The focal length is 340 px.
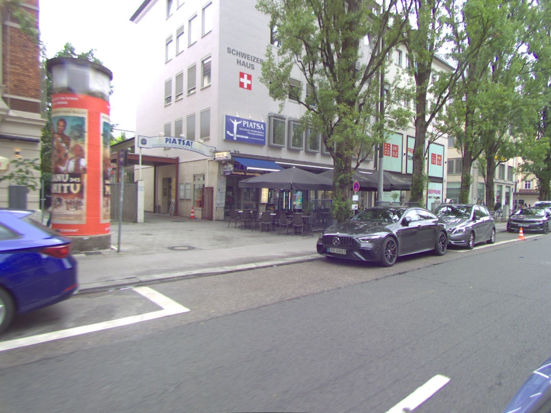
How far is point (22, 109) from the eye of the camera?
1343 centimetres

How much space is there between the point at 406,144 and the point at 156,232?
88.4 ft

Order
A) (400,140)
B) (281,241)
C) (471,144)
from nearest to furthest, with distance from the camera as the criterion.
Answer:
1. (281,241)
2. (471,144)
3. (400,140)

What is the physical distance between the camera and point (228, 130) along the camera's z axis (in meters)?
19.6

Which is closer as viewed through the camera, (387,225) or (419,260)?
(387,225)

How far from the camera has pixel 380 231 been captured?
26.3 feet

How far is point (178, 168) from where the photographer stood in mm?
23126

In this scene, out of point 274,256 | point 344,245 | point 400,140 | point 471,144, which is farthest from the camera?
point 400,140

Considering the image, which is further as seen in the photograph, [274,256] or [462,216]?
[462,216]

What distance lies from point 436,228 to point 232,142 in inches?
513

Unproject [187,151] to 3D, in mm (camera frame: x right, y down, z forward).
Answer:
(-5693, -3415, 22063)

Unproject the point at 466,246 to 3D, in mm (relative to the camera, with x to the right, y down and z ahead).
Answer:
(6631, 1333, 11988)

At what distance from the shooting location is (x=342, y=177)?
15.3 m

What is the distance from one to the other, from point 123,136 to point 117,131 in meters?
11.3

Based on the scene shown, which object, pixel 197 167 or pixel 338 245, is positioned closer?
pixel 338 245

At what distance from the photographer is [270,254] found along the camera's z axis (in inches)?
368

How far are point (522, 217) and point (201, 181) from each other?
1833cm

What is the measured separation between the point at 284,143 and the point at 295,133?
2.14 meters

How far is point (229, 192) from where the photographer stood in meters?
20.8

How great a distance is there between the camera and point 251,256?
887 centimetres

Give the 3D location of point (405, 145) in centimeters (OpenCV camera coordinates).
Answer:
(1244, -565, 3295)

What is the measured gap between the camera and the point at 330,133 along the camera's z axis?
47.7 feet

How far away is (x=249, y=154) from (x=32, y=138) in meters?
9.96
